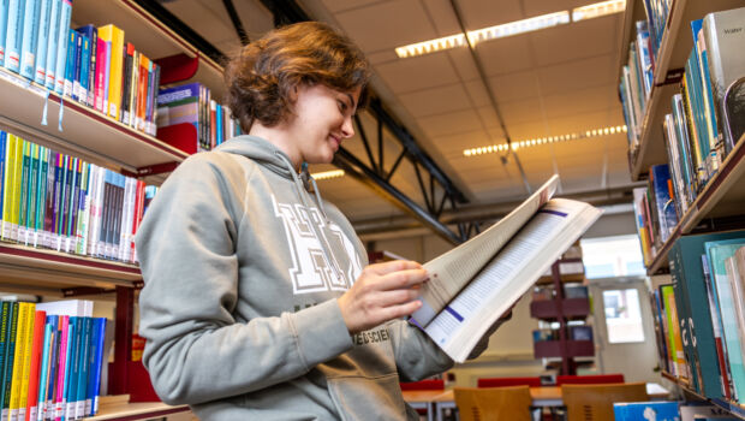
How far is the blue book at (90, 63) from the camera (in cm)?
183.2
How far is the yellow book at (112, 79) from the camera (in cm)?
193.2
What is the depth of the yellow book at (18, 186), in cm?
149.1
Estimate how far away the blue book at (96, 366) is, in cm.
166.3
